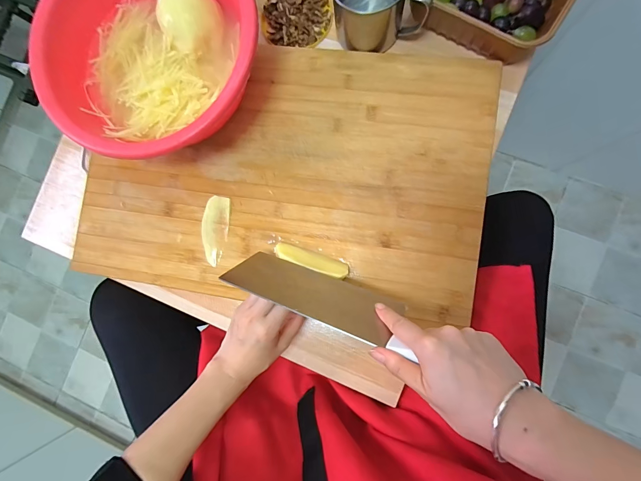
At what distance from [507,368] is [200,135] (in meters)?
0.37

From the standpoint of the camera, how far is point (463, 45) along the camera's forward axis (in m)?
0.41

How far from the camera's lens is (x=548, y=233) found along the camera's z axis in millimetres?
431

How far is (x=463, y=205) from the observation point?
1.268 feet

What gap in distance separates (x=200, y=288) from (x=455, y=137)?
38.1 centimetres

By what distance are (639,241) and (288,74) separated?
98.7 cm

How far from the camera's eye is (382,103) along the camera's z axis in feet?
1.33

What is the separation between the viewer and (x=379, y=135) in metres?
0.41

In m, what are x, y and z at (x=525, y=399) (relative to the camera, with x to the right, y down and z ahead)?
(0.141, 0.110, 0.217)

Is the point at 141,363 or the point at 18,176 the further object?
the point at 18,176

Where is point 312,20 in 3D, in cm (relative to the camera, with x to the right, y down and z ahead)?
(-1.1, -30.4, 43.4)

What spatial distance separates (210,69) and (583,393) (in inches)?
44.19

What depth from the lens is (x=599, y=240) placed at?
0.85m

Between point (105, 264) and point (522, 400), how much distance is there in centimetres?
48.5

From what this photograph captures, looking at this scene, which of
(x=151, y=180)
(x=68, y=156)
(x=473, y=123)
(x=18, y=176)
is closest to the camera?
(x=473, y=123)

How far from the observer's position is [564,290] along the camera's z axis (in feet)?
2.73

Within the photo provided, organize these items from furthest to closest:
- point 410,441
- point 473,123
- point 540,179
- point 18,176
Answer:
point 18,176 > point 540,179 > point 473,123 > point 410,441

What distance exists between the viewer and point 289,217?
0.41 metres

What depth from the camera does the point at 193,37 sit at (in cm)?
38.7

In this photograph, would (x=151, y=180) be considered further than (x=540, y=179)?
No

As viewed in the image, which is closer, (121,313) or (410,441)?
(410,441)

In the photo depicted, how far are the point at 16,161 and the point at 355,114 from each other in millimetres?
1443

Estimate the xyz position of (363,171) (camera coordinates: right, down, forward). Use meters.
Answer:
(0.055, -0.088, 0.402)
